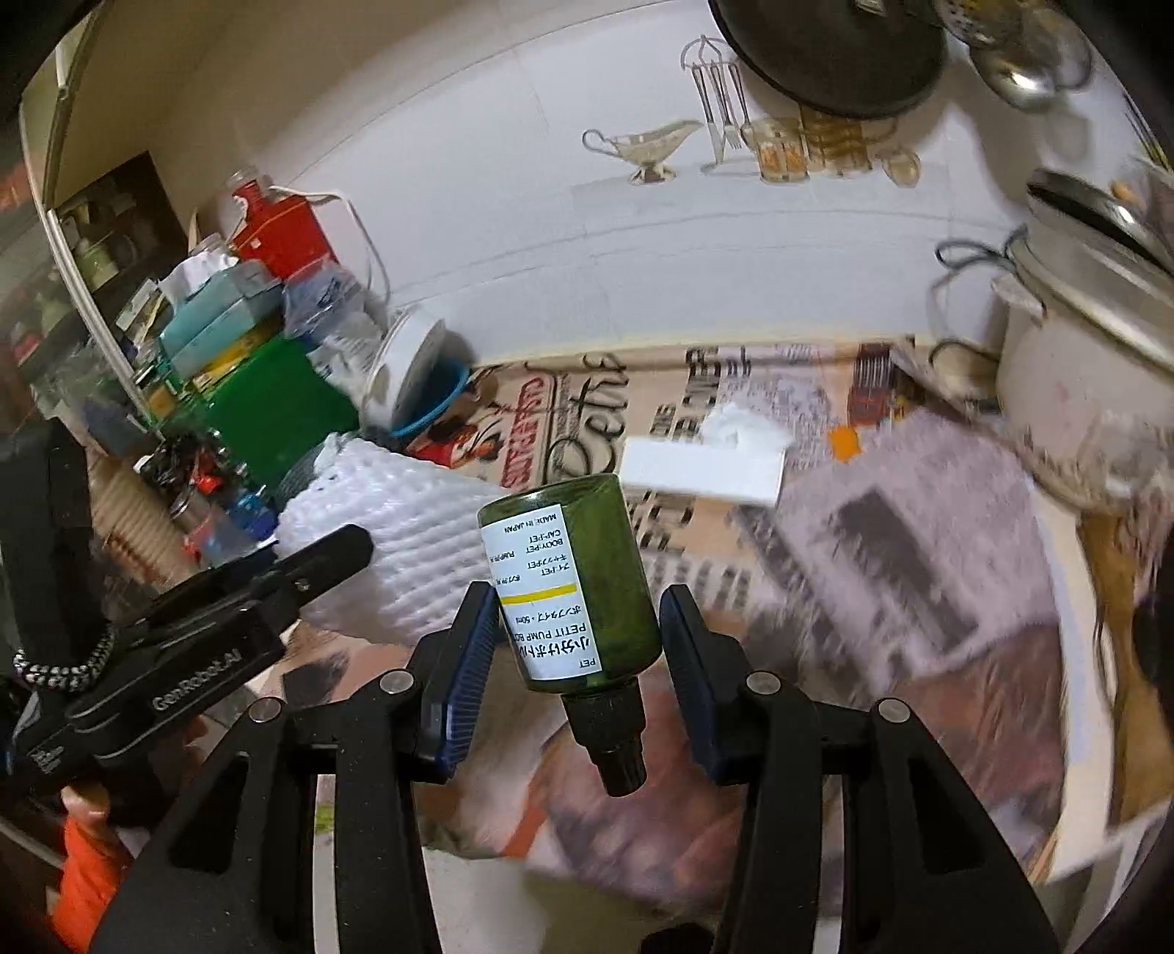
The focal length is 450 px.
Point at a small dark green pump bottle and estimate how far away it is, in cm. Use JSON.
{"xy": [560, 544], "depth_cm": 10.1}
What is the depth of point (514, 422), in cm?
59.6
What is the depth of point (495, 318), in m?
0.629
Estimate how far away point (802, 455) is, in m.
0.408
